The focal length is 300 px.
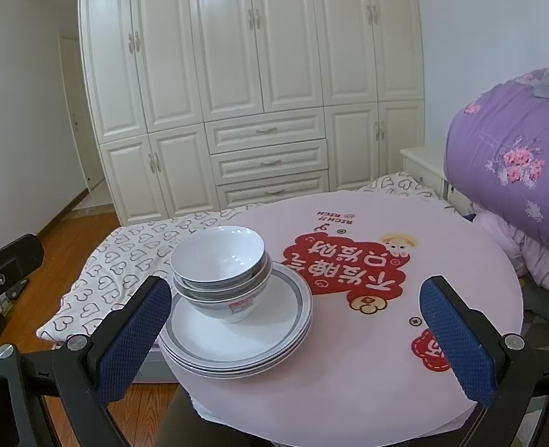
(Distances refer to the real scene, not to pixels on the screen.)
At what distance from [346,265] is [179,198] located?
1745 mm

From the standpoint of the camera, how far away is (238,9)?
1484 millimetres

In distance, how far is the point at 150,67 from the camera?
1.602 metres

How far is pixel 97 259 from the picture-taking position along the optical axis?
51.57 inches

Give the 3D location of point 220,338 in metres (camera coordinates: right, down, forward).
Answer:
(-0.066, 0.141, 0.345)

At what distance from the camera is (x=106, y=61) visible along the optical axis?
1535 millimetres

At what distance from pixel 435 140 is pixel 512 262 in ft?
5.017

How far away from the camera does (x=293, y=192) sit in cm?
206.2

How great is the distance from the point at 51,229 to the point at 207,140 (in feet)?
6.280

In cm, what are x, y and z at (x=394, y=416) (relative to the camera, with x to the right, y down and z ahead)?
(11.6, 19.8, 24.0)

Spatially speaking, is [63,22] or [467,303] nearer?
[467,303]

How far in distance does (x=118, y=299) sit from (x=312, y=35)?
1.786 meters

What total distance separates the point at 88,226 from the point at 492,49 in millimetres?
3192

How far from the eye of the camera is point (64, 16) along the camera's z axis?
2.087 metres

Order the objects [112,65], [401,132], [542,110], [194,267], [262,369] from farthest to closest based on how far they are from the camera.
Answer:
[401,132] > [112,65] > [542,110] > [194,267] > [262,369]

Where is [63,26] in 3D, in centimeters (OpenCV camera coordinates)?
(-245.0, -209.4, 219.0)

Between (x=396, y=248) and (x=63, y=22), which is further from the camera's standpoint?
(x=63, y=22)

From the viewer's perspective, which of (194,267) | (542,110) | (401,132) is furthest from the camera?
(401,132)

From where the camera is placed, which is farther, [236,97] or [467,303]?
[236,97]

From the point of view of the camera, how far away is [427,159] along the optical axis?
1.510 m

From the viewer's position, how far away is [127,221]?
6.740 ft

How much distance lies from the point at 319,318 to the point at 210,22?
1.812 metres

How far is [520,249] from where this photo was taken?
0.553m
